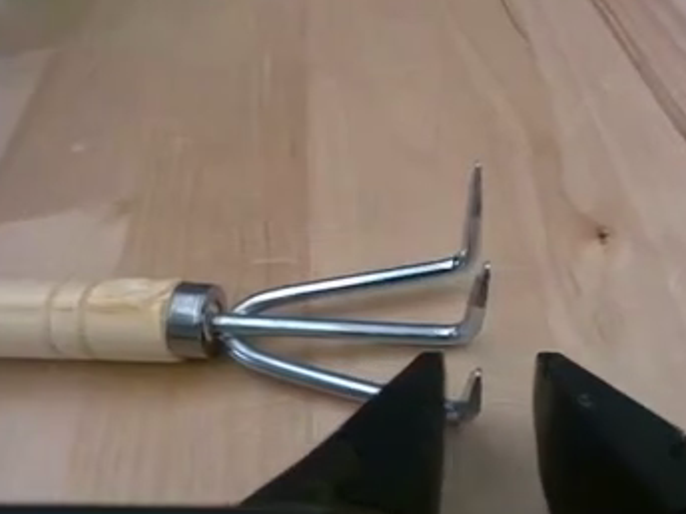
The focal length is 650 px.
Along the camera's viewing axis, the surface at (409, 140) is seven inches out.
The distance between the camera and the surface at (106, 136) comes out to eight inches.
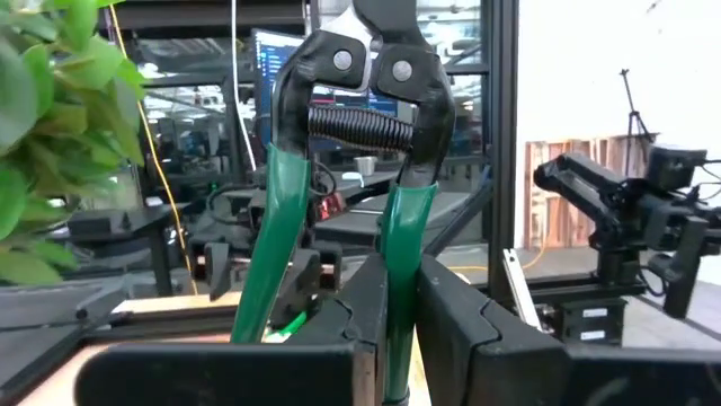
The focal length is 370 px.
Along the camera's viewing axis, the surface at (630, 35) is one hundred twenty inches out.
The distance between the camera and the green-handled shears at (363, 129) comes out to four inches.
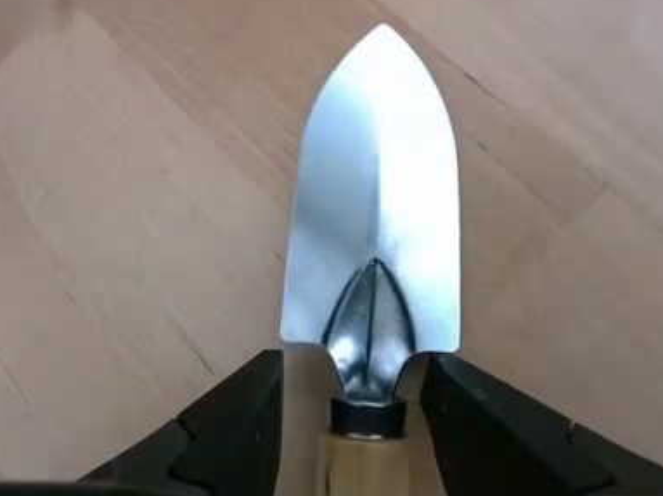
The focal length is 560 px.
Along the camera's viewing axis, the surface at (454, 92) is five inches out.
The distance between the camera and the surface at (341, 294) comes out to four inches.
